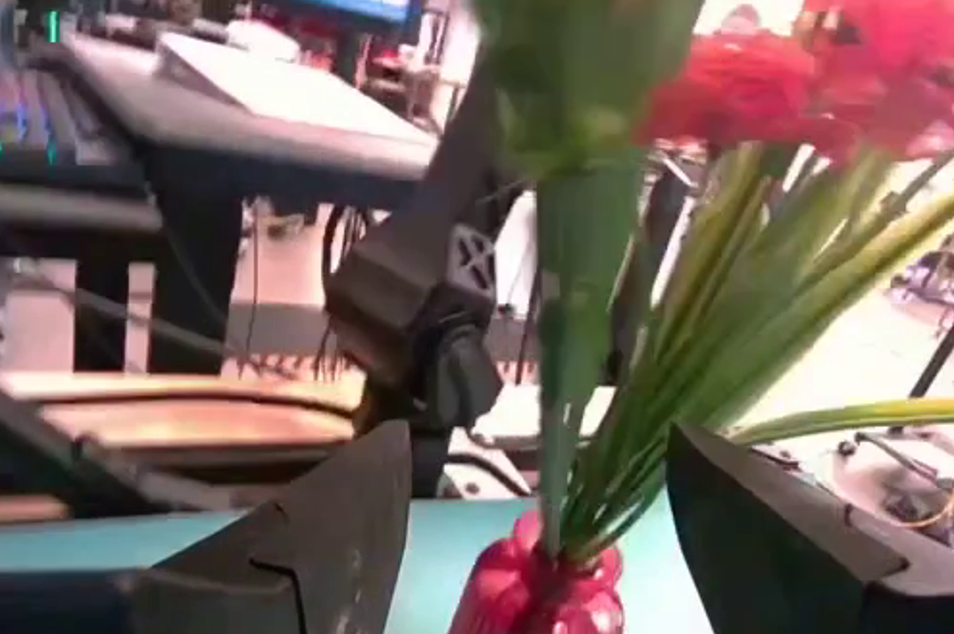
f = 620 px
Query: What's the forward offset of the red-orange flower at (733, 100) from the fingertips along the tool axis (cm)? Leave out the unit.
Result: 2.3
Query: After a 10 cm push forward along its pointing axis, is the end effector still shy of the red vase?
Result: No
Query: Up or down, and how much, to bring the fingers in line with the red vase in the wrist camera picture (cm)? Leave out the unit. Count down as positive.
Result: 8.4
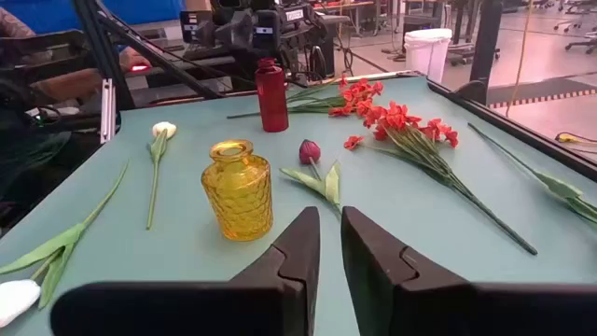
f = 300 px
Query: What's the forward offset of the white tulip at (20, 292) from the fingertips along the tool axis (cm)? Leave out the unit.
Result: 11.3
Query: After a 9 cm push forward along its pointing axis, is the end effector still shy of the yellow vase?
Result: Yes
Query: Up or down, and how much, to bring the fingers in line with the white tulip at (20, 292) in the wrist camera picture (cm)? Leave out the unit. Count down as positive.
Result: 13.9
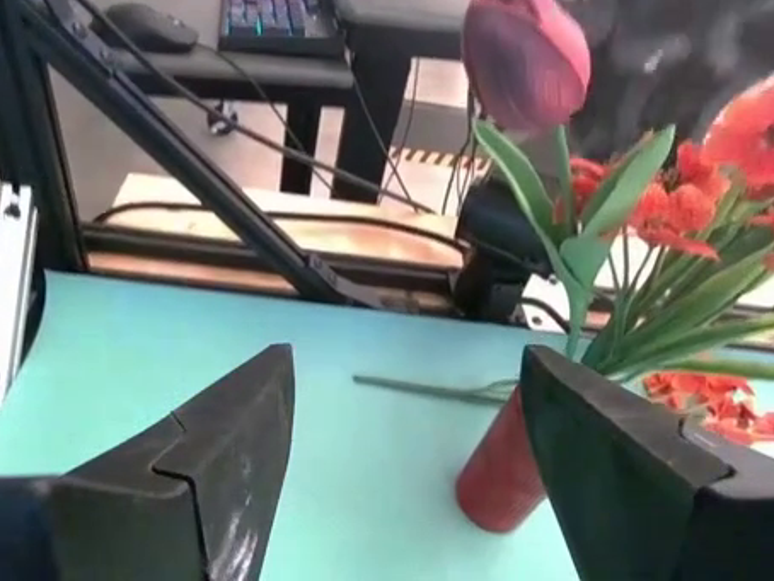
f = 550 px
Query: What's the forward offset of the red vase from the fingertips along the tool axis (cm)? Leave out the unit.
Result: 17.9
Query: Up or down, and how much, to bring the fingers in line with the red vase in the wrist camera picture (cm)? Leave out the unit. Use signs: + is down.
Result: 18.8
